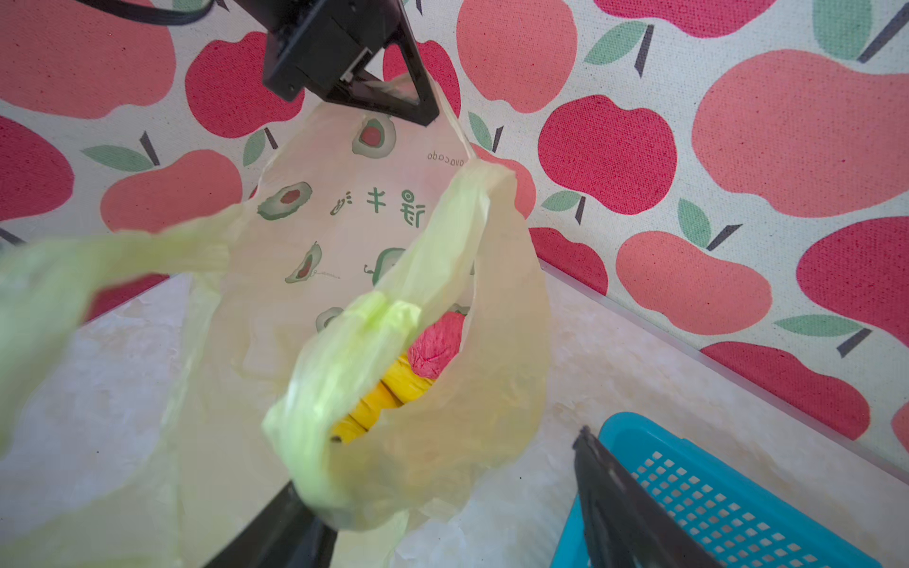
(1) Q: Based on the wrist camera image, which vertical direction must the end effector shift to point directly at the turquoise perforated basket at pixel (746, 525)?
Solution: Down
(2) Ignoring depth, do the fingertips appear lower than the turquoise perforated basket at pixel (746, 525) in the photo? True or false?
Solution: False
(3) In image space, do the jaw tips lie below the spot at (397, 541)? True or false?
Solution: False
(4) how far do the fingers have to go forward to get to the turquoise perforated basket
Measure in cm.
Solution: Roughly 8.8 centimetres
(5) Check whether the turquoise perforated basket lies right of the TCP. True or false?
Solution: True
